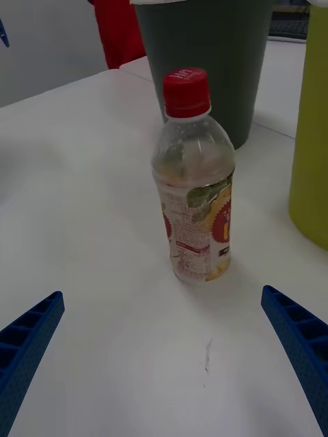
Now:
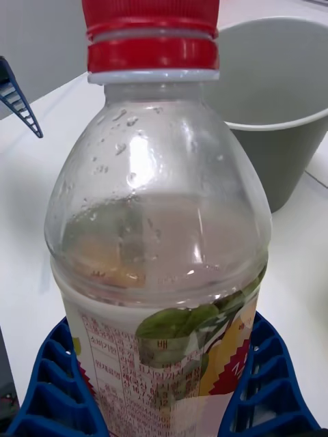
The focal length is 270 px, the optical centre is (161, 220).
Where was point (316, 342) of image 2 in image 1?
[278, 236]
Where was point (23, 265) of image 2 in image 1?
out of view
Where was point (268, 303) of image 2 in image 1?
hidden
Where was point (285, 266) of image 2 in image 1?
[243, 184]
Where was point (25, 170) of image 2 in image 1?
out of view
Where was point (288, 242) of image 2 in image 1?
[245, 168]
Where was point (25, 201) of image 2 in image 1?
out of view
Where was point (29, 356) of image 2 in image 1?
out of view
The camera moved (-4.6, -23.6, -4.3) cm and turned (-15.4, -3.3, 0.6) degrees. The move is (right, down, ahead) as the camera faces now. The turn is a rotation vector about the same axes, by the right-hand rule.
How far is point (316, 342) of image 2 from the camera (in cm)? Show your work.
In image 1: (278, 236)
Lens distortion: too large to triangulate
Depth by eye: about 36.1 cm
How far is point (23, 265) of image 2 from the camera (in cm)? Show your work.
In image 1: out of view, so can't triangulate
Depth by eye: about 50.1 cm
